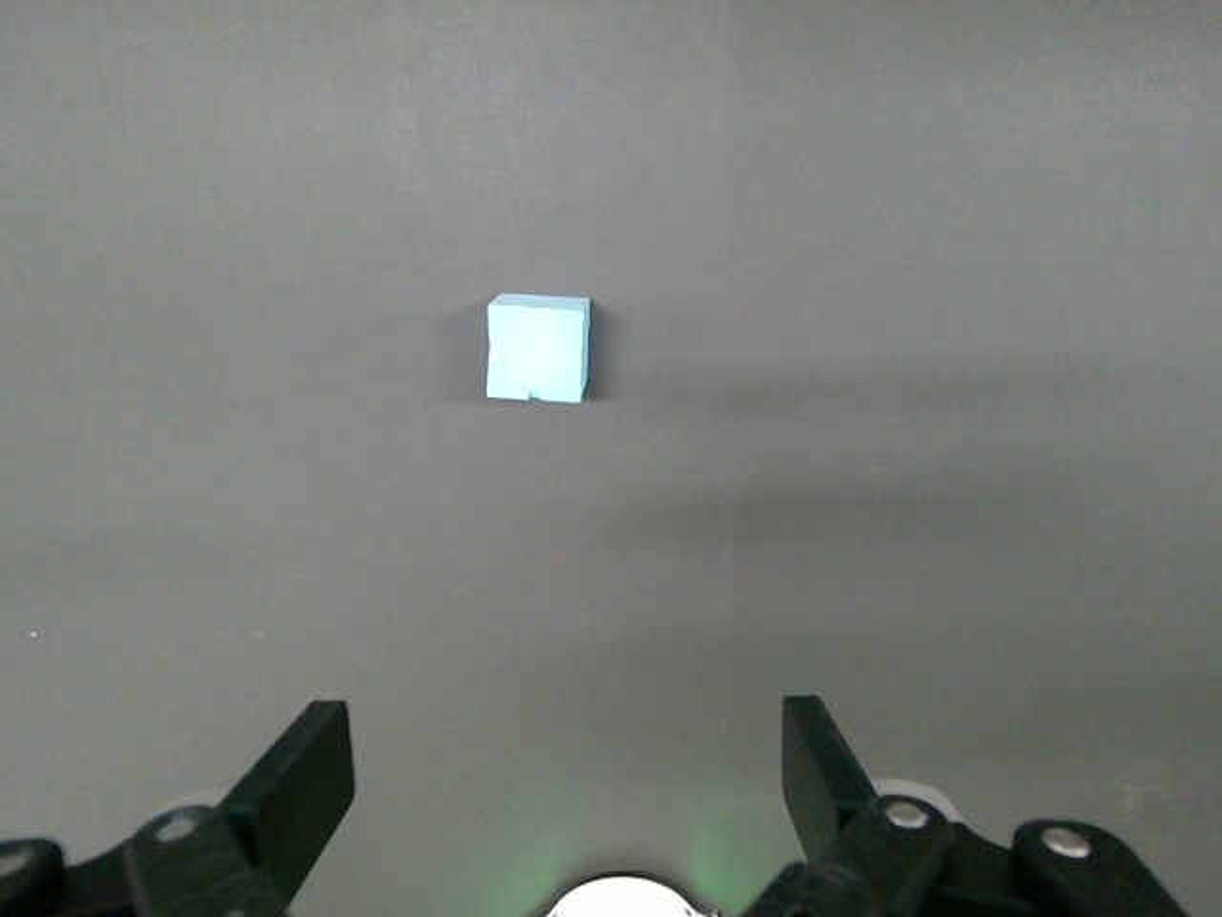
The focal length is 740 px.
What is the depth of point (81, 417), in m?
0.550
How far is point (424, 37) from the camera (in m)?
0.465
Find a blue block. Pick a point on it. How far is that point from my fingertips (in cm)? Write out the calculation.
Where the fingertips would meet: pixel (570, 746), depth ≈ 16.4 cm
Blue block: pixel (535, 346), depth ≈ 46.9 cm
Ahead = object depth − fingertip depth = 46.9 − 16.4 = 30.5 cm
Right of the fingertips ≈ -4.1 cm
Down from the fingertips ≈ -13.8 cm
Distance = √(ahead² + right² + down²) = √(30.5² + (-4.1)² + (-13.8)²) = 33.7 cm
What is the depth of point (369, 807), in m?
0.665
